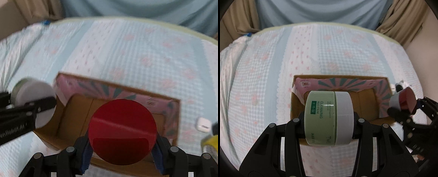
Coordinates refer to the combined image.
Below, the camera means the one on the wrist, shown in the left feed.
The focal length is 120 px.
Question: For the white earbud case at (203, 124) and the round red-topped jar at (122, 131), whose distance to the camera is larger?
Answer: The white earbud case.

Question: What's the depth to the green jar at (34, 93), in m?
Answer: About 0.126 m.

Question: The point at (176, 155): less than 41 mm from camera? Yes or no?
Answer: No.

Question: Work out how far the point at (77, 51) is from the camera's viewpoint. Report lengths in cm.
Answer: About 45.9 cm.

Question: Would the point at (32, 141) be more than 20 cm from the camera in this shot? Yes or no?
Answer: Yes.

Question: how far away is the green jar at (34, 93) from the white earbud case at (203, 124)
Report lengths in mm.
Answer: About 386 mm.

